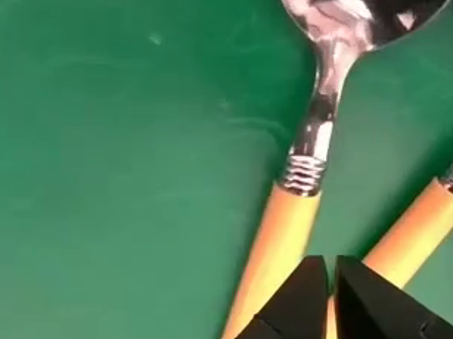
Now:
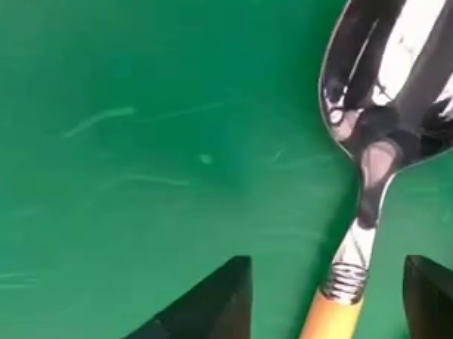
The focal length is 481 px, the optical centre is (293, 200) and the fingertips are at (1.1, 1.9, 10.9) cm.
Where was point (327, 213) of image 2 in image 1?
[284, 100]
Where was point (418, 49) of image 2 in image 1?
out of view
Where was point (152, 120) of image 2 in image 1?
out of view
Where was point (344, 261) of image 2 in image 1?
[301, 152]
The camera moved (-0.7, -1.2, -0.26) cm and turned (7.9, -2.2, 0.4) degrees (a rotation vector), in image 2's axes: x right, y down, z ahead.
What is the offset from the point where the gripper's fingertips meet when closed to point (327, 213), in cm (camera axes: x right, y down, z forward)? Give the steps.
Same point in image 1: (284, 100)
Lens distortion: small
With the camera's turn undone = (284, 100) rotated by (-7.9, 2.2, -0.4) degrees = (302, 168)
Parallax in y = 168 − 213 = -45 px
Pixels from centre = 168 − 200 = -32 px
Depth = (focal length × move down − pixels from centre × move ahead) / parallax = (481 × (-1.2) − (-32) × (-0.26)) / (-45) = (-577.2 − 8.32) / (-45) = -585.52 / (-45) = 13.0 cm
Right of the camera = (x − centre x) × depth / focal length = (327 − 293) × 13.0 / 481 = 0.9 cm
Down from the camera = (y − centre y) × depth / focal length = (213 − 200) × 13.0 / 481 = 0.4 cm
From the fingertips = (right, down, depth) − fingertips = (0.9, 0.4, 13.0) − (1.1, 1.9, 10.9) = (-0.2, -1.5, 2.1) cm
Between the fingers? no
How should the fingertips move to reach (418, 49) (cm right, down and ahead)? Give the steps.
Same point in image 1: out of view, so can't triangulate
Depth by eye ≈ 10.2 cm
Right of the camera = (x − centre x) × depth / focal length = (418 − 293) × 10.2 / 481 = 2.7 cm
Down from the camera = (y − centre y) × depth / focal length = (49 − 200) × 10.2 / 481 = -3.2 cm
From the fingertips = (right, down, depth) − fingertips = (2.7, -3.2, 10.2) − (1.1, 1.9, 10.9) = (1.6, -5.1, -0.7) cm
Between the fingers? no
